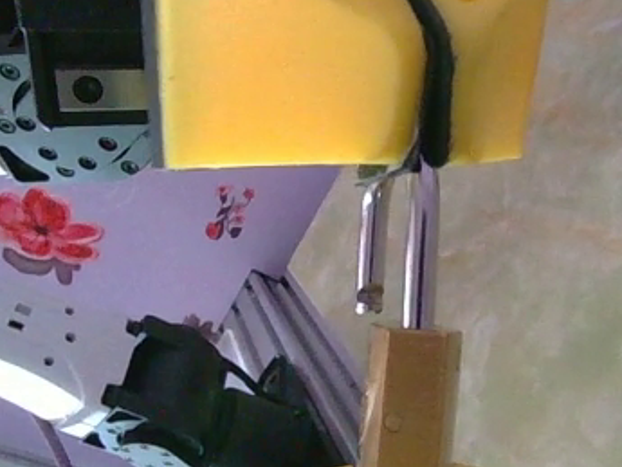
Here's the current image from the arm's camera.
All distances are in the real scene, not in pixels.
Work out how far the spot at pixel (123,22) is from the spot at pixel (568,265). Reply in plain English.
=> Going straight from the spot at pixel (123,22) to the spot at pixel (568,265) covers 27.0 centimetres.
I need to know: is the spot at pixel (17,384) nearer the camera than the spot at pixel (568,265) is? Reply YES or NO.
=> NO
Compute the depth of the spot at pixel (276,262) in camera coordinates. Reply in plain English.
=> The spot at pixel (276,262) has a depth from the camera of 80.9 centimetres.
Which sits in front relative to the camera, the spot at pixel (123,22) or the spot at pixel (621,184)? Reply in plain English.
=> Checking the spot at pixel (123,22) against the spot at pixel (621,184), the one with less depth is the spot at pixel (123,22).
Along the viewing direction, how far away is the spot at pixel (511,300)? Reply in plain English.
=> The depth of the spot at pixel (511,300) is 37.6 centimetres.
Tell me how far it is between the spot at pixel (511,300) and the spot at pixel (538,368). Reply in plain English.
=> Straight-line distance, the spot at pixel (511,300) to the spot at pixel (538,368): 5.2 centimetres.
